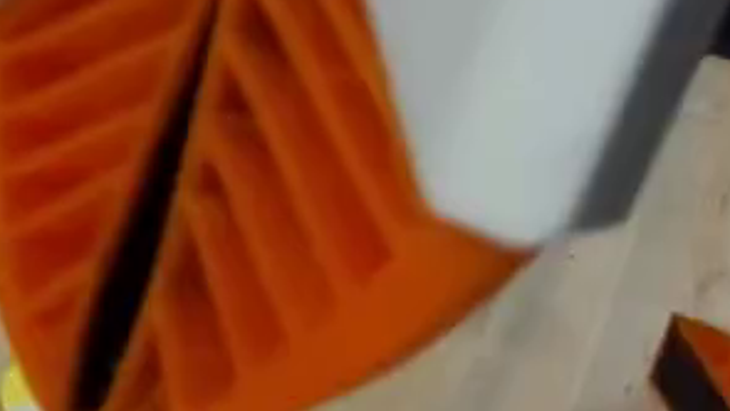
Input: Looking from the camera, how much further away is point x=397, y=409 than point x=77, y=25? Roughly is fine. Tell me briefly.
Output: From the camera, point x=397, y=409 is more distant than point x=77, y=25 by 29 centimeters.
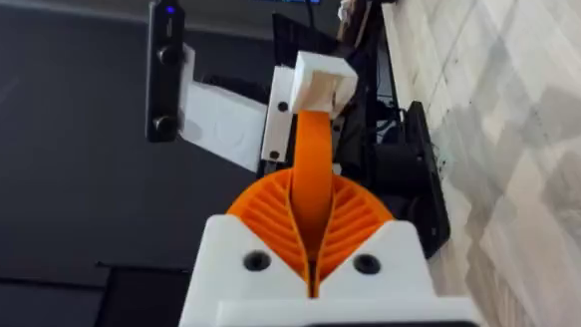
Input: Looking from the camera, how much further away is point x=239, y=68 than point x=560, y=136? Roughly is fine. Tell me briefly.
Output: From the camera, point x=239, y=68 is more distant than point x=560, y=136 by 288 centimeters.
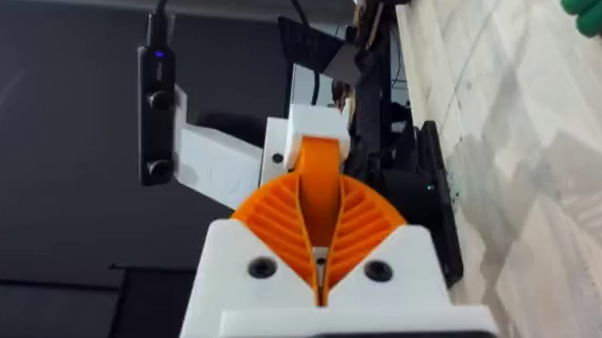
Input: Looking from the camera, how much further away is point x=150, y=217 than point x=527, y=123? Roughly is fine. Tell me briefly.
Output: From the camera, point x=150, y=217 is more distant than point x=527, y=123 by 216 centimeters.
